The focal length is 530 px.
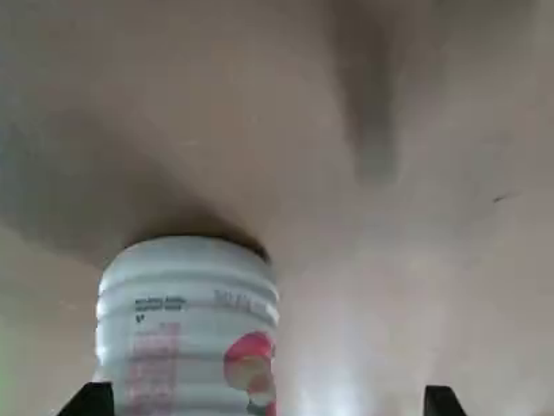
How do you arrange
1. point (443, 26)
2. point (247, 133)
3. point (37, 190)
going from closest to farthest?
point (443, 26), point (247, 133), point (37, 190)

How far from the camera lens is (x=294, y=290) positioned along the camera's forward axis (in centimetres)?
22.5

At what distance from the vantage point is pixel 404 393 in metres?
0.425

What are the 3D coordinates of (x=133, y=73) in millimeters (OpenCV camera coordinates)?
(-32, -30, 119)

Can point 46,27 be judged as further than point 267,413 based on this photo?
No

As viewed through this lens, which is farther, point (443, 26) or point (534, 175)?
point (534, 175)

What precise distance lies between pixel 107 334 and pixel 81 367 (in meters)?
0.188

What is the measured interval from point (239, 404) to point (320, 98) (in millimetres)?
93

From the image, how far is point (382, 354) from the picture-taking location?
316mm

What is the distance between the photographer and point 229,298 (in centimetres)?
17.0

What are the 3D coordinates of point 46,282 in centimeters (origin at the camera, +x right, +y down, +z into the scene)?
(-9.3, 3.0, 21.5)

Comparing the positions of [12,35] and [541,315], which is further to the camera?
[541,315]

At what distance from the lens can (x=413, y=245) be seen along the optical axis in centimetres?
19.2

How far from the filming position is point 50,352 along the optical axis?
0.996ft

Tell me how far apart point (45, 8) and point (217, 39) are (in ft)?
0.109

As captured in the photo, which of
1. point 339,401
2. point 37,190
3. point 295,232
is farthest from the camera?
point 339,401

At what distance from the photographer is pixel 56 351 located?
0.301 meters

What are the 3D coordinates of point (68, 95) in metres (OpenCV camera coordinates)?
(-0.048, -0.026, 0.124)

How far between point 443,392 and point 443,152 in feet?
0.207

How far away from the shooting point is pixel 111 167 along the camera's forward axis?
148mm

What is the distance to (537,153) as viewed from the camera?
5.63 inches

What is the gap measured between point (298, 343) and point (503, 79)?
0.677ft

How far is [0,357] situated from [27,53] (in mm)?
254
